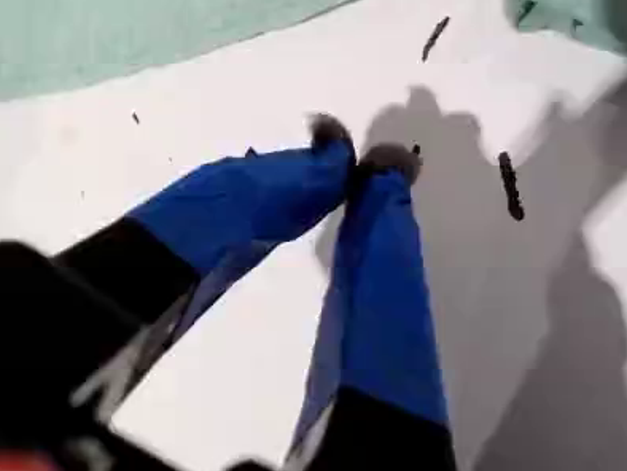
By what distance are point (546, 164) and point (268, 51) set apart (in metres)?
0.073

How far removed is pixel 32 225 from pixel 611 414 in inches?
6.81

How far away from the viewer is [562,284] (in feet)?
0.536

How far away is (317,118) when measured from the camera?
18.6 cm

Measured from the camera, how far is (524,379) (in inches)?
6.74

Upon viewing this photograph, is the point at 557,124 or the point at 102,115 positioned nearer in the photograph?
the point at 557,124

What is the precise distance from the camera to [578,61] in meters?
0.154

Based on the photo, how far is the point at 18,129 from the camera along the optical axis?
0.784 feet

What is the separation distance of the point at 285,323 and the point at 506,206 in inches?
2.64

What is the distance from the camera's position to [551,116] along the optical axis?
158 mm

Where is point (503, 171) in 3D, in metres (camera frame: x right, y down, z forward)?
(0.041, -0.014, 0.165)

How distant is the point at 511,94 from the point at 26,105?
147 millimetres

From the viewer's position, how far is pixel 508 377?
17.3cm

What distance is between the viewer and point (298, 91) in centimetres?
18.7

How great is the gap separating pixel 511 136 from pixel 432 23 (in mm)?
30

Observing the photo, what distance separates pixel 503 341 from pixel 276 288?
0.199ft

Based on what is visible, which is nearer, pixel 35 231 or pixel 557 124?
pixel 557 124

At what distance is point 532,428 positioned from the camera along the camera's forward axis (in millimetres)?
172

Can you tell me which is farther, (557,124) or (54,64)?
(54,64)

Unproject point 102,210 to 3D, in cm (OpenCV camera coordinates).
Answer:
(-6.0, -0.7, 22.7)

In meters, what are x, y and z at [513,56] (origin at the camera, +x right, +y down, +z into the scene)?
(0.042, -0.037, 0.160)
